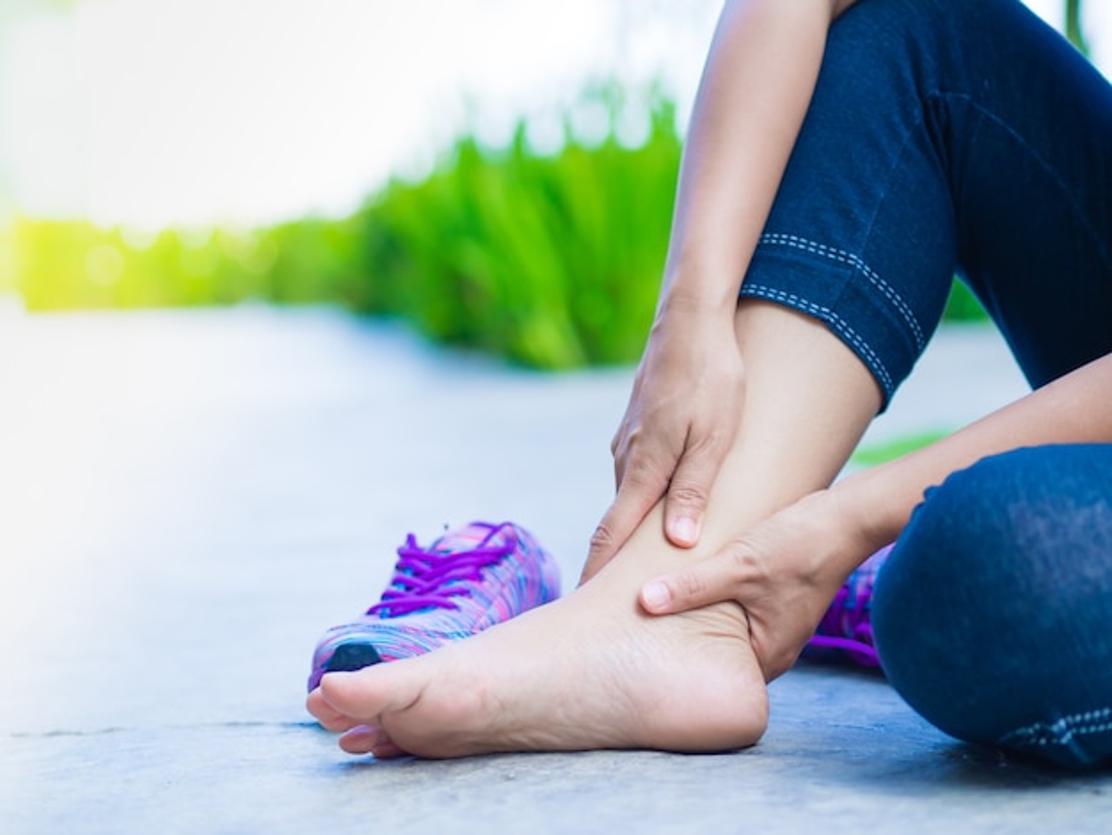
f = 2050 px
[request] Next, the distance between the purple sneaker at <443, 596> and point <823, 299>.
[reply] ~29.6 centimeters
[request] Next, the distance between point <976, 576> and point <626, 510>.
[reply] ~25.8 centimeters
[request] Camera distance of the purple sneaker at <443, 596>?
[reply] ~127.0 centimeters
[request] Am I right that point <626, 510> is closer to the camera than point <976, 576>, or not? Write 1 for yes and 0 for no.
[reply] 0
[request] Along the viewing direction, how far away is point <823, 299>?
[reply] ~121.3 centimeters
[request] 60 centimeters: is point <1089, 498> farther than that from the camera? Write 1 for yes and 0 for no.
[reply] 1
